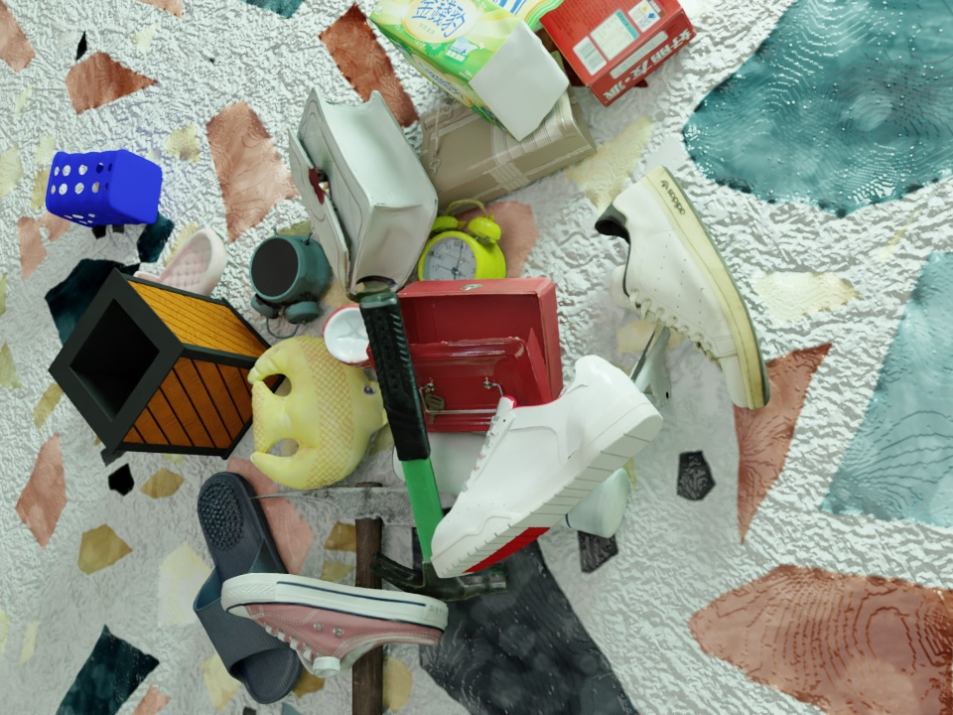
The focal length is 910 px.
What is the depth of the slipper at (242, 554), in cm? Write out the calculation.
Opposite edges: (223, 471), (260, 703)
Physical size across the view ≈ 25.8 cm
Size in pixels = sqrt((260 - 223)^2 + (703 - 471)^2) = 235 px
Distance from the camera = focal length * physical size / size in pixels = 910 * 25.8 / 235 = 99.9 cm
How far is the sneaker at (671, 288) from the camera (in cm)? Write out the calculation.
Opposite edges: (630, 184), (754, 408)
Physical size across the view ≈ 22.9 cm
Size in pixels = sqrt((754 - 630)^2 + (408 - 184)^2) = 256 px
Distance from the camera = focal length * physical size / size in pixels = 910 * 22.9 / 256 = 81.4 cm
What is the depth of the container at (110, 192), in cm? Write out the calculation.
Opposite edges: (45, 191), (161, 186)
Physical size across the view ≈ 14.9 cm
Size in pixels = sqrt((161 - 45)^2 + (191 - 186)^2) = 116 px
Distance from the camera = focal length * physical size / size in pixels = 910 * 14.9 / 116 = 116.9 cm
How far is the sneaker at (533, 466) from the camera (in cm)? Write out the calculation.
Opposite edges: (431, 563), (637, 386)
Physical size across the view ≈ 23.6 cm
Size in pixels = sqrt((637 - 431)^2 + (563 - 386)^2) = 272 px
Distance from the camera = focal length * physical size / size in pixels = 910 * 23.6 / 272 = 79.0 cm
